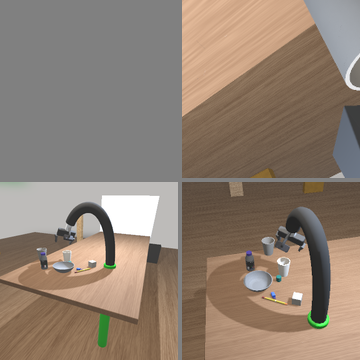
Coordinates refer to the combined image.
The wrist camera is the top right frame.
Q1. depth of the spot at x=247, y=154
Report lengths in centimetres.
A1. 274.5

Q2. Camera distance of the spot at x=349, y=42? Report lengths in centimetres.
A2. 20.9

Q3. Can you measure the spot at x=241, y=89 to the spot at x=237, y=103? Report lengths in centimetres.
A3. 15.6

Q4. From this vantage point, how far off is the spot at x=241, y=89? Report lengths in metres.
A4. 1.876

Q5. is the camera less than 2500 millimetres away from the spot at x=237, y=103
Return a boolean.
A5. True

